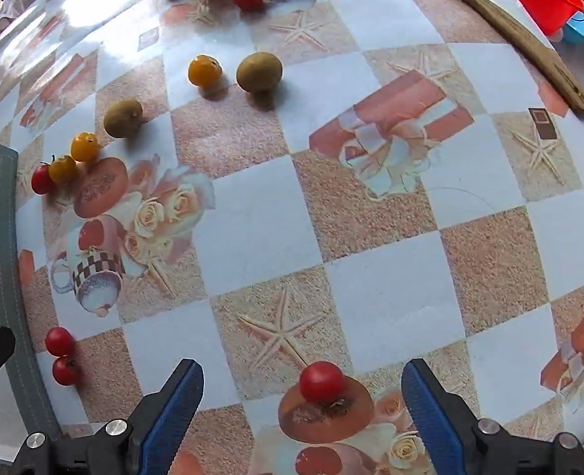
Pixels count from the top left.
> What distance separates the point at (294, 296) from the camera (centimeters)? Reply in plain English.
In this image, the depth of the point at (294, 296) is roughly 16 centimeters.
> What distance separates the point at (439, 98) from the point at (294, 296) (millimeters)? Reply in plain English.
The real-world distance between the point at (439, 98) and the point at (294, 296) is approximately 153 millimeters.
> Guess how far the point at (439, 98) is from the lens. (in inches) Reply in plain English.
The point at (439, 98) is at a depth of 7 inches.
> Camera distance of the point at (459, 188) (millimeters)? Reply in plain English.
The point at (459, 188) lies at roughly 159 millimeters from the camera.
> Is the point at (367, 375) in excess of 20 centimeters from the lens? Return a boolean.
false
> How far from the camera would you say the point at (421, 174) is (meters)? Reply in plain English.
The estimated depth of the point at (421, 174) from the camera is 0.16 meters.
